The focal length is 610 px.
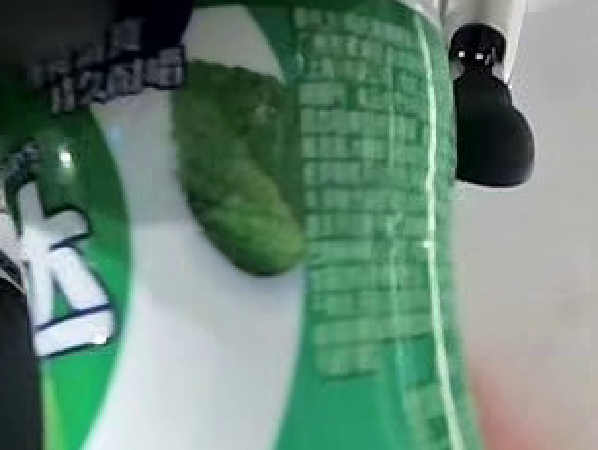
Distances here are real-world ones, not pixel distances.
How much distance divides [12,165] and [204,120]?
0.069 ft

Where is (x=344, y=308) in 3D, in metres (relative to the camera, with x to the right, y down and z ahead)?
(0.005, 0.008, 0.063)

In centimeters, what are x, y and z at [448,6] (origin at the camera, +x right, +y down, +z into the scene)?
(2.7, -3.9, 10.8)

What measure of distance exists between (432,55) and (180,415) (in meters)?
0.049

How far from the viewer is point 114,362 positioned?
0.208ft

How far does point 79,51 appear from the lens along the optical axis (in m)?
0.061

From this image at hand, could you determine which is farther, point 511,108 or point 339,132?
point 511,108

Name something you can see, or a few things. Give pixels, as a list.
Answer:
- green canister (284, 411)

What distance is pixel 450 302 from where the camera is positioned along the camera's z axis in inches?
2.84

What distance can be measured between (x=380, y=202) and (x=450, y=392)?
0.023 m

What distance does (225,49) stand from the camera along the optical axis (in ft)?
0.199

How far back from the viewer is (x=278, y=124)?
0.199 ft

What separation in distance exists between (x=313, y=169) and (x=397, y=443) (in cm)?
2.9

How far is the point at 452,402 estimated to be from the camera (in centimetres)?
7.0

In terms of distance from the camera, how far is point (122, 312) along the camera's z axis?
63mm

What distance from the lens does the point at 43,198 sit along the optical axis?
6.4 centimetres

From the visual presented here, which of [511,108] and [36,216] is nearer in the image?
[36,216]
